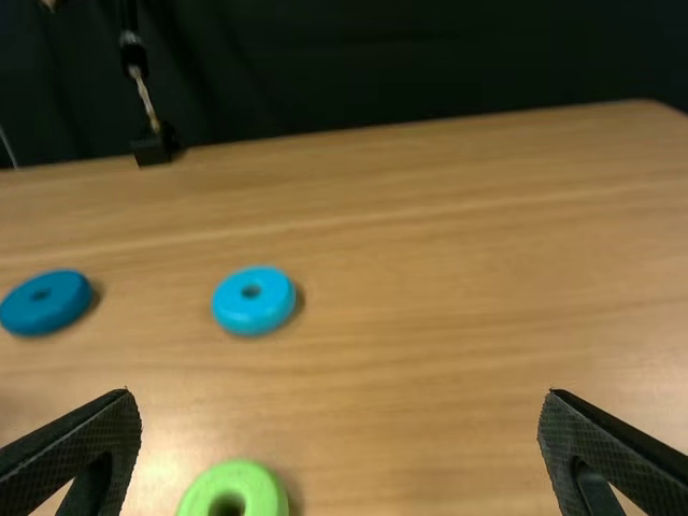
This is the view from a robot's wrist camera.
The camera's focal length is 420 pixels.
At what distance from the camera does the spot at pixel (487, 419) appear? (Unit: cm) Answer in JSON.
Answer: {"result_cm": 23.7}
At what distance from the camera does the spot at pixel (339, 82) appear? (Unit: cm) Answer in JSON.
Answer: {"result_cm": 65.3}
At what distance from the camera does the spot at pixel (369, 161) appear? (Unit: cm) Answer in JSON.
Answer: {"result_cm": 51.2}
At what distance from the camera does the spot at pixel (48, 29) appear? (Unit: cm) Answer in JSON.
Answer: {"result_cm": 58.2}
At what distance from the camera does the spot at pixel (178, 111) appear? (Unit: cm) Answer in JSON.
Answer: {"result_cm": 67.8}
